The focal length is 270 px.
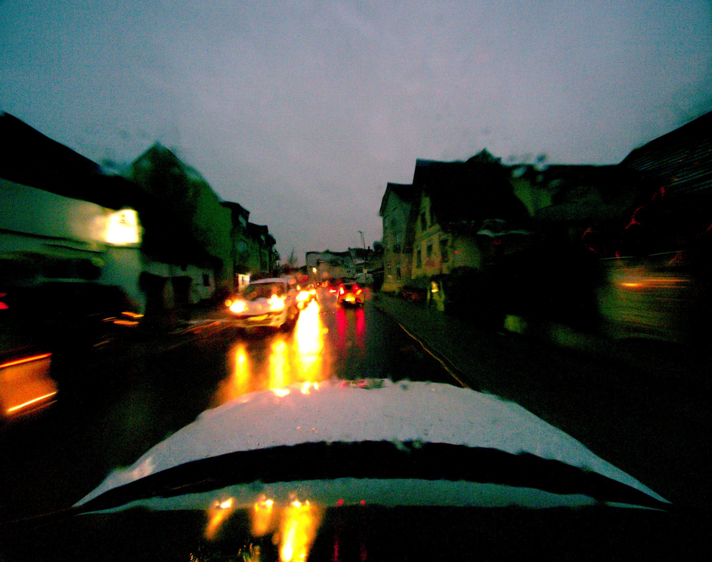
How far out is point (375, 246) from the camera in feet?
186

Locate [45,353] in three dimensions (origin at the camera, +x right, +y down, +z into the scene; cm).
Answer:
(-321, 74, 271)

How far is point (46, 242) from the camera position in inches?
343

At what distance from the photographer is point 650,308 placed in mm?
3172

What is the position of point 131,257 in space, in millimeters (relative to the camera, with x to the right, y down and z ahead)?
(-10323, -971, 11965)

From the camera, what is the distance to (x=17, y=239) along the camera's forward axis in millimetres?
7936

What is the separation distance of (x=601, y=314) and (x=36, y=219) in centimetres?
1459

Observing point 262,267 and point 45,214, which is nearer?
point 45,214

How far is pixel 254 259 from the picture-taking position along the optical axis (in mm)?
31477

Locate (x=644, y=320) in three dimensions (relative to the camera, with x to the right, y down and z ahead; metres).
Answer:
(3.46, 0.49, 3.25)

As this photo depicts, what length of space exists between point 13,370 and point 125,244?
1134 cm

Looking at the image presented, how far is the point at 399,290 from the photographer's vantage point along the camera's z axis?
25.9 metres

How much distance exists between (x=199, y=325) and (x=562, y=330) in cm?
1098

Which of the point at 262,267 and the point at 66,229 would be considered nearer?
the point at 66,229

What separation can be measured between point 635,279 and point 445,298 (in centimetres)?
1063

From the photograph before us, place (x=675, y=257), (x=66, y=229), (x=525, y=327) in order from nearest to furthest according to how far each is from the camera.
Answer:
1. (x=675, y=257)
2. (x=525, y=327)
3. (x=66, y=229)

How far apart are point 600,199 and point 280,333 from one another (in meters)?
18.3

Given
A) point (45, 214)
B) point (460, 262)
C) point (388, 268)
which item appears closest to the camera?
point (45, 214)

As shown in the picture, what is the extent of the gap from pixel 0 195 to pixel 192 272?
11419mm

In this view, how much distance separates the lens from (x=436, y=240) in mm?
16519

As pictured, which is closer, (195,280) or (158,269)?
(158,269)

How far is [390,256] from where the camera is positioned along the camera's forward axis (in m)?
32.9

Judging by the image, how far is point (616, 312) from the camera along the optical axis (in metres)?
3.58
